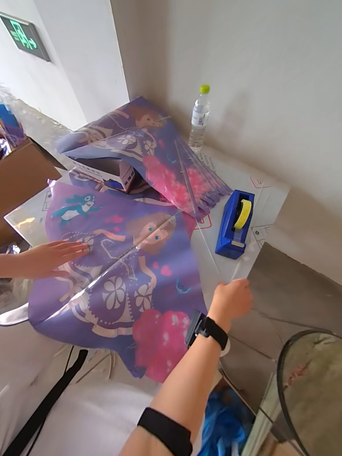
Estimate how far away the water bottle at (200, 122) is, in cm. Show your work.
Opposite edges: (204, 83), (195, 153)
Physical size ~ 28.0 cm
Apparent size = sqrt((204 - 195)**2 + (153 - 83)**2) = 71 px
Focal length ~ 150 px
Distance = focal length * physical size / apparent size = 150 * 28.0 / 71 = 59.2 cm
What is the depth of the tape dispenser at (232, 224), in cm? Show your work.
Opposite edges: (242, 191), (228, 258)
Physical size ~ 21.3 cm
Apparent size = sqrt((242 - 228)**2 + (258 - 191)**2) = 68 px
Distance = focal length * physical size / apparent size = 150 * 21.3 / 68 = 47.0 cm
